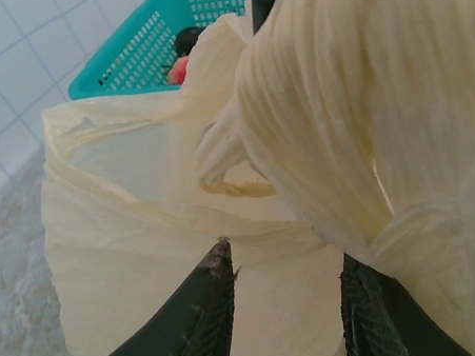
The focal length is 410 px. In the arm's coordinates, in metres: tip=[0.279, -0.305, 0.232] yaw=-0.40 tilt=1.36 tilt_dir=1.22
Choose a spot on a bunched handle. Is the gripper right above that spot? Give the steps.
Bunched handle: at (389, 77)
Spot straight below the gripper: (288, 263)
Offset right in the image ≈ 0.025 m
Offset up in the image ≈ -0.007 m (measured in the arm's xy plane; from this camera angle, the point appears above the landing spot)
Image right, in the arm's axes = (cos(yaw), sin(yaw)) = (cos(-0.40), sin(-0.40)) = (0.921, -0.389)
Image up, in the arm's axes = (-sin(yaw), cos(yaw)) = (0.389, 0.921)
Move = offset right · image right + offset up · image up = 0.025 · (0.921, -0.389) + (-0.007) · (0.389, 0.921) = (0.020, -0.016) m
Goal = tip + move = (0.279, -0.305) + (0.020, -0.016) = (0.299, -0.321) m
Distance to move = √(0.020² + (-0.016)²) = 0.026 m
Lined up (within 0.02 m)? 0.026 ≥ 0.02, so no
